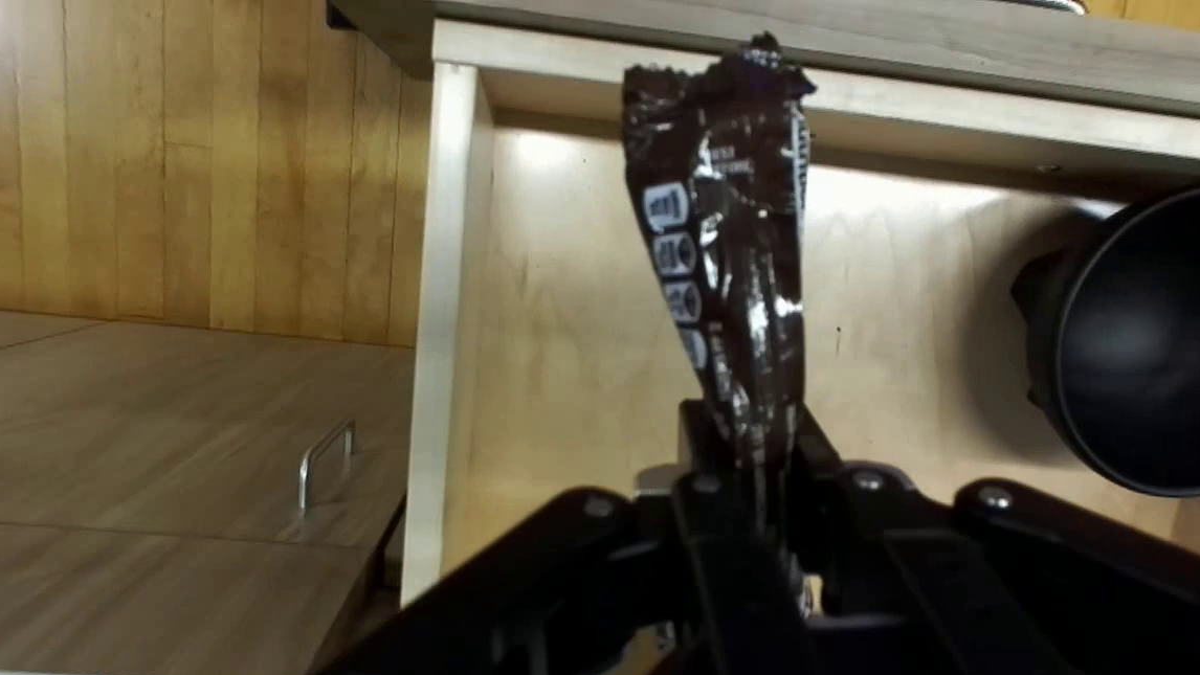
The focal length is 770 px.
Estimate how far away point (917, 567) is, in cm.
9.7
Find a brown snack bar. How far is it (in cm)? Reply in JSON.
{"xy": [735, 229], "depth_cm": 12.5}
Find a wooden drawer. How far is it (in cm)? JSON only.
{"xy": [557, 314], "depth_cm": 34.0}
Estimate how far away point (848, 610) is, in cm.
12.2
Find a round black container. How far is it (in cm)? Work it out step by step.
Pixel: (1165, 345)
Endpoints: (1140, 203), (1140, 492)
Size in the image = 492 - 203 = 289 px
Real size ~ 11.1 cm
Distance = focal length * real size / size in the image = 770 * 11.1 / 289 = 29.6 cm
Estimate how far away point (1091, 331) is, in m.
0.33
